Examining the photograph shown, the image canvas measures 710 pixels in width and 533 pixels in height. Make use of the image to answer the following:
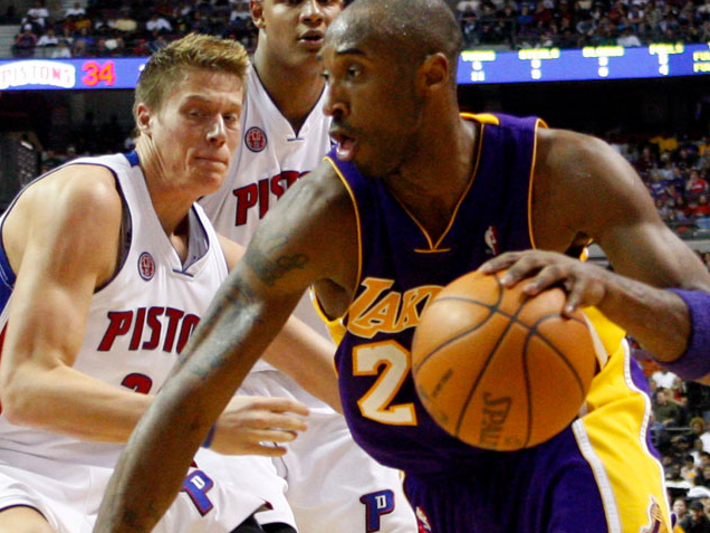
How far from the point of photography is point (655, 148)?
2924 centimetres

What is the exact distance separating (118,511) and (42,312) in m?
0.84

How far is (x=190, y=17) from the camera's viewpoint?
1184 inches

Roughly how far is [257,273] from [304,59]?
1.92 meters

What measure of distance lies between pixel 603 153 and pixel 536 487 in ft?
2.20

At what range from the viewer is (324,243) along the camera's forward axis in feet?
9.33

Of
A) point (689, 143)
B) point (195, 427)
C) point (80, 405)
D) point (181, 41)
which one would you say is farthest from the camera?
point (689, 143)

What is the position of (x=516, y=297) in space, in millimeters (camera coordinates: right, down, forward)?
(263, 51, 2349)

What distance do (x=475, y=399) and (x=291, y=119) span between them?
7.80 feet

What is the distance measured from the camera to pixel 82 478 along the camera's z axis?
144 inches

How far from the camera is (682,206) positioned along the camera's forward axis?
86.1 feet

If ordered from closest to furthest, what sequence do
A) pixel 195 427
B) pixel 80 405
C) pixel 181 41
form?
pixel 195 427, pixel 80 405, pixel 181 41

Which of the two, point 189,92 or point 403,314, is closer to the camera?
point 403,314

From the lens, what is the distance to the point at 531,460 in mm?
2868

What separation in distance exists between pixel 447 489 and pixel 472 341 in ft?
2.52

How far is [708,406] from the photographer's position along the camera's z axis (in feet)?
62.6

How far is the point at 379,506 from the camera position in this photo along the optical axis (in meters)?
4.27

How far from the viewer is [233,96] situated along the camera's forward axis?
12.6 feet

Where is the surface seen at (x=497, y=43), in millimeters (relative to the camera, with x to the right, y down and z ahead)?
(2782, -4366, 28244)

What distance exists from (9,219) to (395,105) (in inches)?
53.3

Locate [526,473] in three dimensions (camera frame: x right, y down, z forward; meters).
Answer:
(0.34, 0.41, 2.87)

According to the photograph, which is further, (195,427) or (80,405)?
(80,405)

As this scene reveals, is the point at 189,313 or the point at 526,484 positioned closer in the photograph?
the point at 526,484
